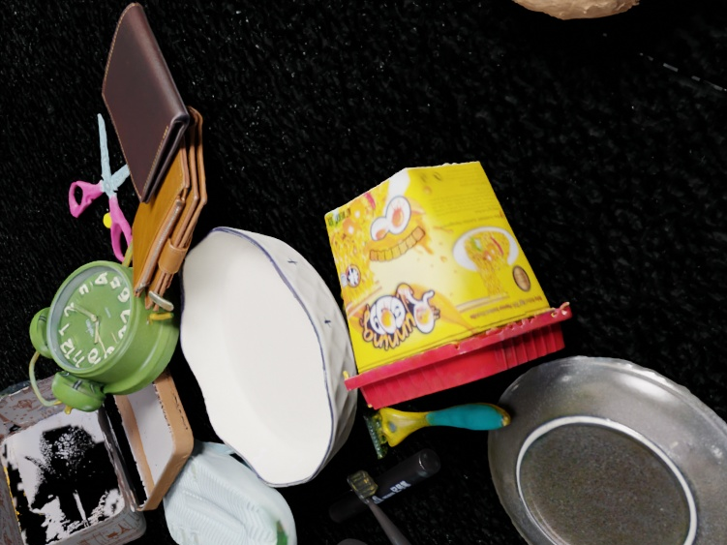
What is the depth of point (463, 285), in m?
0.479
